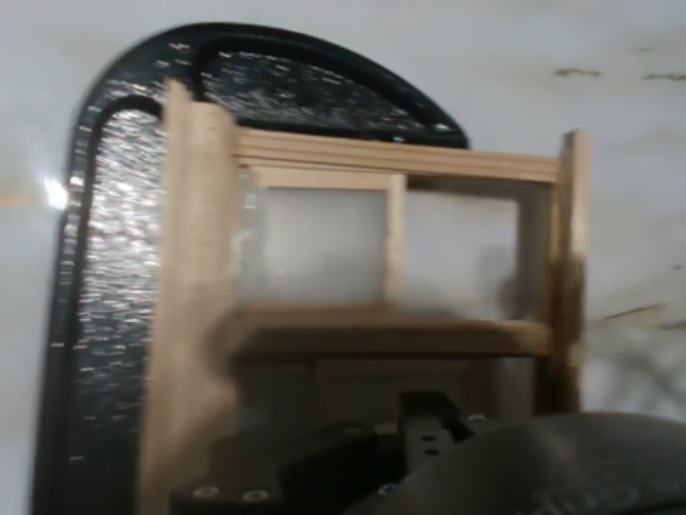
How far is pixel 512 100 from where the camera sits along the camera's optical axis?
273mm

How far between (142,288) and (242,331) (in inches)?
1.50

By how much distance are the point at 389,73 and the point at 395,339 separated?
0.319ft

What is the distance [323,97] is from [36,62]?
0.101 metres

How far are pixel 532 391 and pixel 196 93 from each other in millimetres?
163

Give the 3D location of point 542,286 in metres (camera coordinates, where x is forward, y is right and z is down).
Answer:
(0.243, 0.074, 0.011)

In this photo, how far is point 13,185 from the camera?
8.55 inches

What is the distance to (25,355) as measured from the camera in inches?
8.53

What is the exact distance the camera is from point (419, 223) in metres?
0.258

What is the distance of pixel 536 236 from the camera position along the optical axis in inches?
9.78

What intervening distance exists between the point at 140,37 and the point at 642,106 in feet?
0.698

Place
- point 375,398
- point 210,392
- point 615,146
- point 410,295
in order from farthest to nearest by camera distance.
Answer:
point 615,146 → point 410,295 → point 375,398 → point 210,392

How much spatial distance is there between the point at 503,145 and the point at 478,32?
0.156 feet

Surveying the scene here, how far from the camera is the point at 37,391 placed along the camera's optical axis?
217 mm

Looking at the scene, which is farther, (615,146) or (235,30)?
(615,146)

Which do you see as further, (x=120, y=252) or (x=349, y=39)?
(x=349, y=39)

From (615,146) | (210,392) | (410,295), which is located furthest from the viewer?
(615,146)

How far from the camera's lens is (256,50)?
227 mm

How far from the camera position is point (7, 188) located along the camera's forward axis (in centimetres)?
21.7

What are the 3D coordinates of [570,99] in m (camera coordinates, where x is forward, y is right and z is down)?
(0.281, 0.097, -0.067)

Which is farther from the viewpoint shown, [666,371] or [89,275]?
[666,371]

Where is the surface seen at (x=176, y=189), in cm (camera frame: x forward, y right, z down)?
(20.0, -5.2, -2.1)

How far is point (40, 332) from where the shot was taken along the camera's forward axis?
0.715ft
